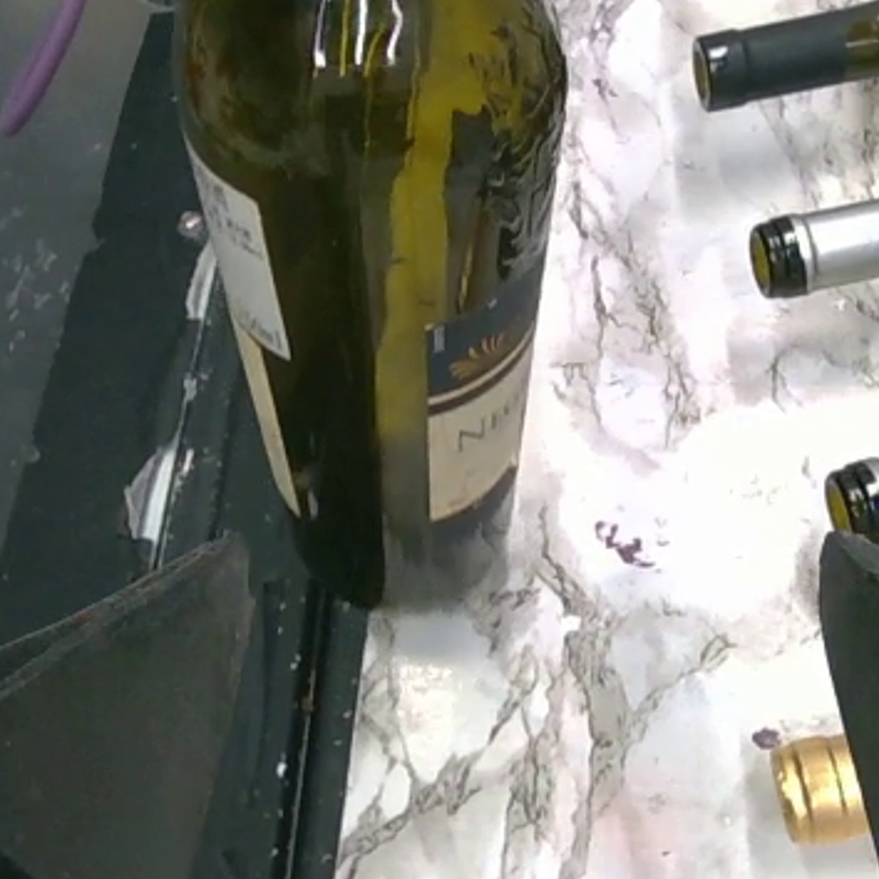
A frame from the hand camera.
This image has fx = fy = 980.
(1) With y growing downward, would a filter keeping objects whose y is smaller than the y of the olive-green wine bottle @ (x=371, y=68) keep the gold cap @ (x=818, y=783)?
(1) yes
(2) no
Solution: 2
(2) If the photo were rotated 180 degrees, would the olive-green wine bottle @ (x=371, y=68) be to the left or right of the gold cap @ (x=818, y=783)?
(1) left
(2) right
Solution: 2
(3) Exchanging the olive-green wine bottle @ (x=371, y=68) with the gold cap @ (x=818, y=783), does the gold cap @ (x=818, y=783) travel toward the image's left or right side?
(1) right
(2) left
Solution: 2
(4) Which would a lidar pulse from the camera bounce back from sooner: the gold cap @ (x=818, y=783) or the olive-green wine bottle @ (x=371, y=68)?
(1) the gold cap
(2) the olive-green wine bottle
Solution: 2
